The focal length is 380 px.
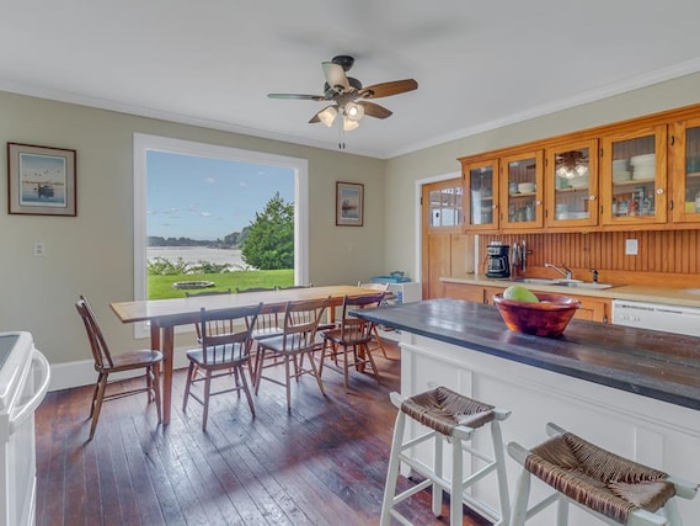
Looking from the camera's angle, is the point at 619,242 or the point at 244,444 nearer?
the point at 244,444

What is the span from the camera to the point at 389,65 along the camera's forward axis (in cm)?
282

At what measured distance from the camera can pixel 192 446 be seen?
235 centimetres

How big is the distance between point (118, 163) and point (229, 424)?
8.48ft

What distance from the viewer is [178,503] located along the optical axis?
184cm

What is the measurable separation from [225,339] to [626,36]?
10.7 feet

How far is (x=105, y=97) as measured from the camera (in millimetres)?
3300

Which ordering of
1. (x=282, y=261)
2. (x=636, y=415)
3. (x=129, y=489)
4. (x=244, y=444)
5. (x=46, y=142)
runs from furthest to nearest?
1. (x=282, y=261)
2. (x=46, y=142)
3. (x=244, y=444)
4. (x=129, y=489)
5. (x=636, y=415)

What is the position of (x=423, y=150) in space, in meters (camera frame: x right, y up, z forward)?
(0.95, 1.44, 4.93)

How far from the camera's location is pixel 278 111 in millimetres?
3683

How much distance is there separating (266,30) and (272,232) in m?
2.87

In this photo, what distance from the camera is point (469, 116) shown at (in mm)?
3939

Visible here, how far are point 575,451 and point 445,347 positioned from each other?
71 centimetres

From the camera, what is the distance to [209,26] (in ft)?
7.38

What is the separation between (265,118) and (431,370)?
3.11 metres

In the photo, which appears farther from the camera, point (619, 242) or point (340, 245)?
point (340, 245)

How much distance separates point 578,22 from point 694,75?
1295mm

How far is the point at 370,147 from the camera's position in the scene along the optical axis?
5.09 meters

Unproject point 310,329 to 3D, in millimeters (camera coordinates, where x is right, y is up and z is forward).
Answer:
(-323, -540, 3083)

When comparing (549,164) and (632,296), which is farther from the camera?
(549,164)

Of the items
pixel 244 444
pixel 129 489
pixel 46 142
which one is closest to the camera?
pixel 129 489

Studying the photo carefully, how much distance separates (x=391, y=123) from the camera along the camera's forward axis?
13.6ft

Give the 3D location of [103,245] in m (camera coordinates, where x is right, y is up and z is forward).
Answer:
(-2.27, 0.16, 3.44)
